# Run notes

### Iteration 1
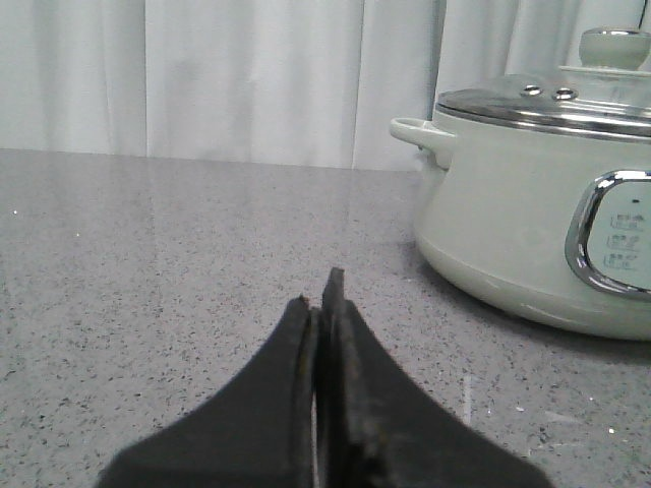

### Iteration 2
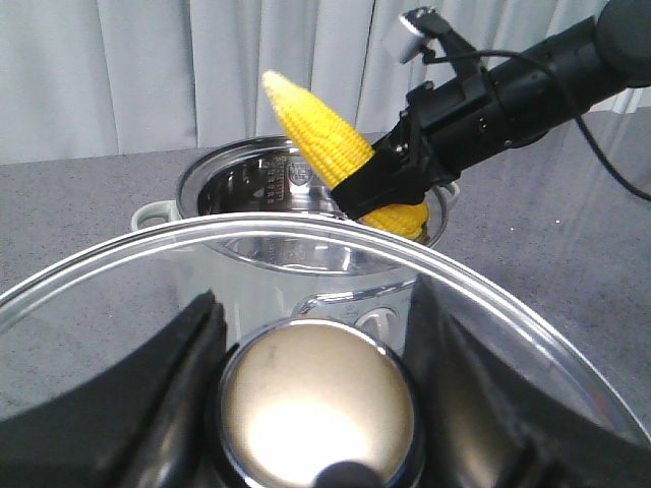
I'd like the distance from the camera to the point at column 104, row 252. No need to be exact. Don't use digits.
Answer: eighteen centimetres
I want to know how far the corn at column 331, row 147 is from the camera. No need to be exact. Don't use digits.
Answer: thirty-nine centimetres
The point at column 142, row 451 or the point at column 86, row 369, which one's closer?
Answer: the point at column 142, row 451
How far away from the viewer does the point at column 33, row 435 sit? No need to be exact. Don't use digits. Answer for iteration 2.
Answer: six centimetres
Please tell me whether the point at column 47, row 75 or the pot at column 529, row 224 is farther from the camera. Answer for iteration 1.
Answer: the point at column 47, row 75
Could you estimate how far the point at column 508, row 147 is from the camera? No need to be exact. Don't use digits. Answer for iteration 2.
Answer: thirty-four centimetres
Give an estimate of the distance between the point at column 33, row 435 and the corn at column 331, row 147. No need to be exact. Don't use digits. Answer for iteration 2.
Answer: thirty-four centimetres
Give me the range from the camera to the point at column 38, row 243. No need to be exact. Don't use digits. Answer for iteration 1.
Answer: forty-three centimetres
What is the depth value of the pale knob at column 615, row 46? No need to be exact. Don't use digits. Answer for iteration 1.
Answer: thirty-five centimetres
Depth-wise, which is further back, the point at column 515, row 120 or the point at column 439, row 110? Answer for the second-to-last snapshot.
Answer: the point at column 439, row 110
